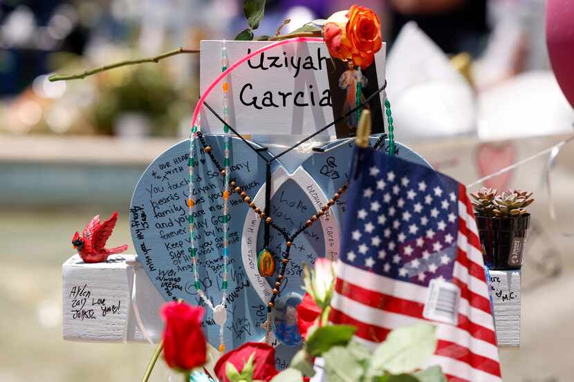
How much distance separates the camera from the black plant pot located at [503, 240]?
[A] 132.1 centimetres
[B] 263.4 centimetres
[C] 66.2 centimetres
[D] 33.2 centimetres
[A] 132.1 centimetres

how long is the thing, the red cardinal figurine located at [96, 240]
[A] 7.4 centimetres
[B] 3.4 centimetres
[A] 7.4 centimetres

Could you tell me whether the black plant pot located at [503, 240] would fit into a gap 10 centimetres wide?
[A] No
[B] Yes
[B] Yes

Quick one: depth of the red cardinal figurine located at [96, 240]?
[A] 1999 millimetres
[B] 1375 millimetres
[B] 1375 millimetres

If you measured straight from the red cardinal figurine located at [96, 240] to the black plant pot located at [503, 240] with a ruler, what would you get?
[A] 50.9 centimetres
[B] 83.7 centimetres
[A] 50.9 centimetres

